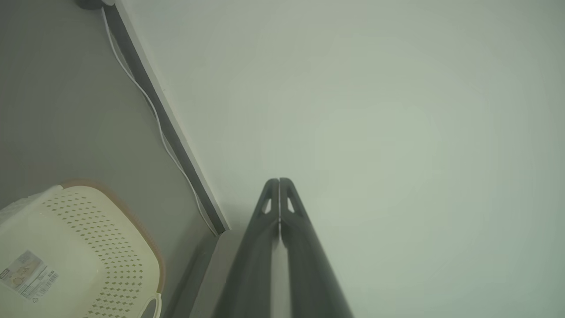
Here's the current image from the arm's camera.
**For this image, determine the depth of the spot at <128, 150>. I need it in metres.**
0.586

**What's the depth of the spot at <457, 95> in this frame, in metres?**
0.565

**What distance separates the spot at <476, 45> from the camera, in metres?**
0.498

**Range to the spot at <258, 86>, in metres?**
0.624

